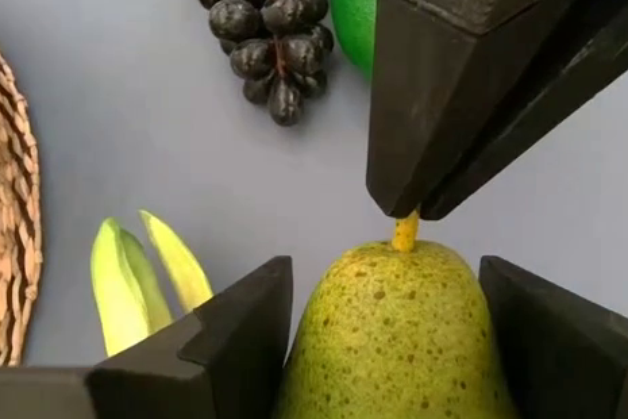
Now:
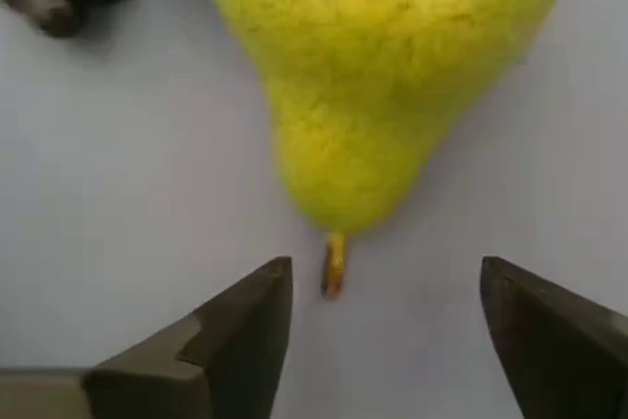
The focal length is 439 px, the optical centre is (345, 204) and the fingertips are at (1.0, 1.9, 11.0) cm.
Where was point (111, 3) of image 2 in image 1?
[313, 101]
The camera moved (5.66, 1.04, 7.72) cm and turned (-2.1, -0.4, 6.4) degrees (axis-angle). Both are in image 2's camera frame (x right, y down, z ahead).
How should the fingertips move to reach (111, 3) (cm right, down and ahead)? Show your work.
Match in image 1: (313, 101)
Lens distortion: small
Corrected for the turn = (313, 101) rotated by (2.1, 0.4, -6.4) degrees = (304, 88)
Shift in x = 304 - 111 = 193 px
Pixels from centre = 304 - 345 = -41 px
Depth = (focal length * move right - pixels from centre * move ahead) / shift = (439 * 5.66 - (-41) * 7.72) / 193 = (2484.74 - (-316.52)) / 193 = 2801.26 / 193 = 14.5 cm
Right of the camera = (x - centre x) * depth / focal length = (111 - 345) * 14.5 / 439 = -7.7 cm
Down from the camera = (y - centre y) * depth / focal length = (3 - 204) * 14.5 / 439 = -6.6 cm
From the fingertips = (right, down, depth) - fingertips = (-7.7, -6.6, 14.5) - (1.0, 1.9, 11.0) = (-8.7, -8.5, 3.5) cm
Would closing now pinch that exact spot? no
